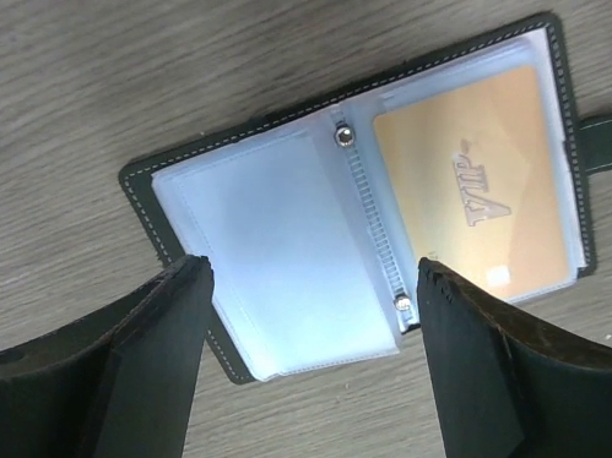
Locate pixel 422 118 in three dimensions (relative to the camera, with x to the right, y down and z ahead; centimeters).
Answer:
(3.9, -3.7, 15.7)

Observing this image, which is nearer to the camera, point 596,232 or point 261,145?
point 261,145

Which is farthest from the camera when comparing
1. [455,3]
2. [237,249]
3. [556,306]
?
[556,306]

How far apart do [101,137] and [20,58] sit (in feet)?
0.113

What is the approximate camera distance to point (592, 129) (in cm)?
16.4

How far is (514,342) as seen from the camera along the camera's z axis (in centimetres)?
8.0

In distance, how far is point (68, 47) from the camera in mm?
155

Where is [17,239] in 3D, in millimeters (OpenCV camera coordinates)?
(-109, 4, 185)

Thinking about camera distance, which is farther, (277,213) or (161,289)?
(277,213)

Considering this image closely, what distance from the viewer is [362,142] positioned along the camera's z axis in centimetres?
16.2

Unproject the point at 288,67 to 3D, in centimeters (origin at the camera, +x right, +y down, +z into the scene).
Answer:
(-0.6, -5.3, 15.7)

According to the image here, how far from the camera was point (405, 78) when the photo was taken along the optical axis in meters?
0.155

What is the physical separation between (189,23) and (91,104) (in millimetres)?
44

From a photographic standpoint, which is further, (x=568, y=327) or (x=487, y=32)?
(x=568, y=327)

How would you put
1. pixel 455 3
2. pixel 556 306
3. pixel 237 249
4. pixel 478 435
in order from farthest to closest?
pixel 556 306
pixel 237 249
pixel 455 3
pixel 478 435

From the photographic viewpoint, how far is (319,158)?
16.3cm

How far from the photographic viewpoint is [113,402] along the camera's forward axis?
0.265 feet

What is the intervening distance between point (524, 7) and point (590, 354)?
12.1 centimetres

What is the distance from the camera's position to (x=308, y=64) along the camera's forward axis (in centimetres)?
15.7

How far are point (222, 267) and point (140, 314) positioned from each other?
8.2 centimetres

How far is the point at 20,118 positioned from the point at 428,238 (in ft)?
0.487

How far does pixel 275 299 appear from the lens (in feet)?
0.611

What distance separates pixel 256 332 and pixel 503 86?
0.127 meters
